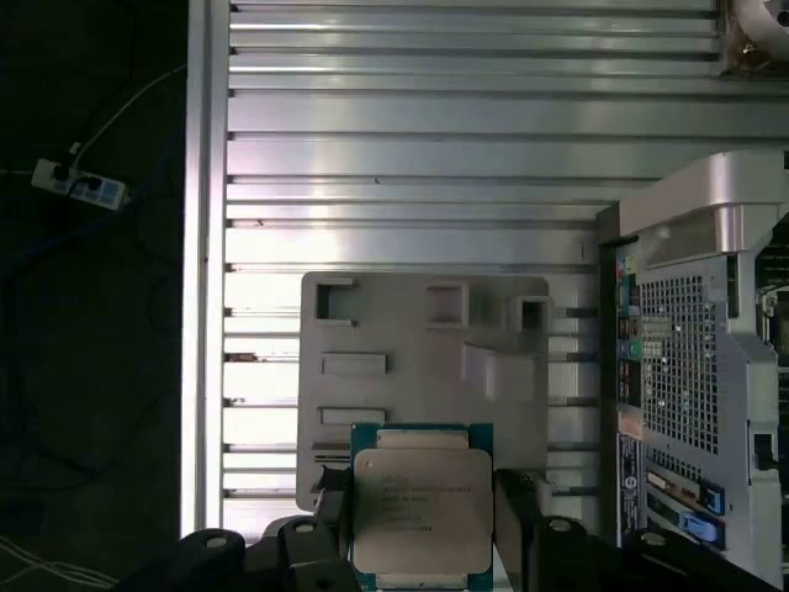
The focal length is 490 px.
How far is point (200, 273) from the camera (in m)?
0.434
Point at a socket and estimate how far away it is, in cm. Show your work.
Location: (111, 194)
Endpoints: (33, 171), (127, 199)
Span in the image = sqrt((127 - 33)^2 + (199 - 171)^2) = 98 px
True span ≈ 24.4 cm
Distance from the camera = focal length * true span / span in the image = 490 * 24.4 / 98 = 122.0 cm
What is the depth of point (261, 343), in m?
0.433
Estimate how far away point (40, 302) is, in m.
1.223
